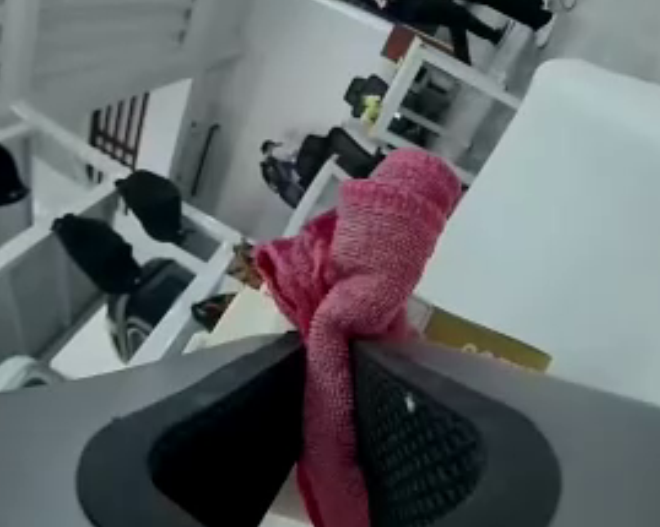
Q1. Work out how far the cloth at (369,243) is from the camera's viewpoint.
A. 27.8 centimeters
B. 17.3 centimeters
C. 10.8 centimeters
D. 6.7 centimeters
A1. C

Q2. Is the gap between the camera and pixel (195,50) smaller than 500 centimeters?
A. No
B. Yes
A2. B

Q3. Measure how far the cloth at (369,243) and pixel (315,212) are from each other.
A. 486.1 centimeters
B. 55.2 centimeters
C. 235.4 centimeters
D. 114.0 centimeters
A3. D

